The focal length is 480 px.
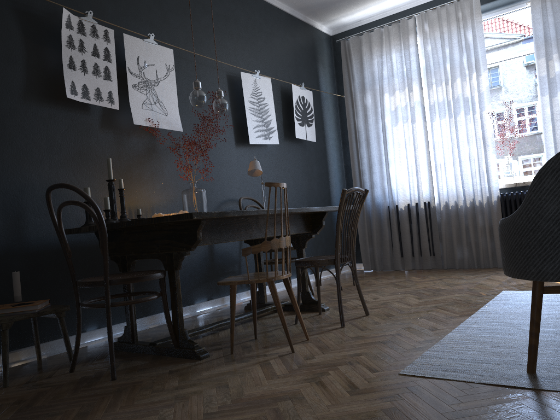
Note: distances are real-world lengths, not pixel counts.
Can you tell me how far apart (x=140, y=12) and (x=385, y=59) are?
9.71 feet

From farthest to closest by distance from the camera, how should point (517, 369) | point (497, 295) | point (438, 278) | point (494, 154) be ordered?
point (494, 154), point (438, 278), point (497, 295), point (517, 369)

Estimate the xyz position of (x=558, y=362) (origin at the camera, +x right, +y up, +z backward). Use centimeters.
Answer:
(106, -55, -185)

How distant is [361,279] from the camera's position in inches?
197

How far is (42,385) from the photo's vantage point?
2.22m

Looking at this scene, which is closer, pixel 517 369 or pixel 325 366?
pixel 517 369

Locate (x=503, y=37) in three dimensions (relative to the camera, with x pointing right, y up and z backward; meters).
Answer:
(2.37, 1.91, -5.14)

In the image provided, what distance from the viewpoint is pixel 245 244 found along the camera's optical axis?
14.4 feet

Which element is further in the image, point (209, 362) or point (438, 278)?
point (438, 278)

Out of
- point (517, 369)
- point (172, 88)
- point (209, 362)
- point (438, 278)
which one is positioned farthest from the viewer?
point (438, 278)

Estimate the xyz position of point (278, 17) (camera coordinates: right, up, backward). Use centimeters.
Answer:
(-1, 213, -516)

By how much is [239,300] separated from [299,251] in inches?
38.4

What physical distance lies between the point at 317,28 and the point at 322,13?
0.92 feet

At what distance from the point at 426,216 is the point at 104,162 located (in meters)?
3.49

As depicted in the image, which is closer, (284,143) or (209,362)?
(209,362)

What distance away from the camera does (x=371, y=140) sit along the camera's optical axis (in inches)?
223

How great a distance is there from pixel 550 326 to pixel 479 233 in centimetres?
266

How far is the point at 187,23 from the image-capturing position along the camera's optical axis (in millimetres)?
4038

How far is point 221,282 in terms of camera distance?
2.43m

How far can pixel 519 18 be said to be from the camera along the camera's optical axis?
16.5ft

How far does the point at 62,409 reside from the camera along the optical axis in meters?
1.87

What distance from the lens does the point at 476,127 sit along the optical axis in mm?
4912

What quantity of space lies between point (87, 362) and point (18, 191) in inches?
41.8
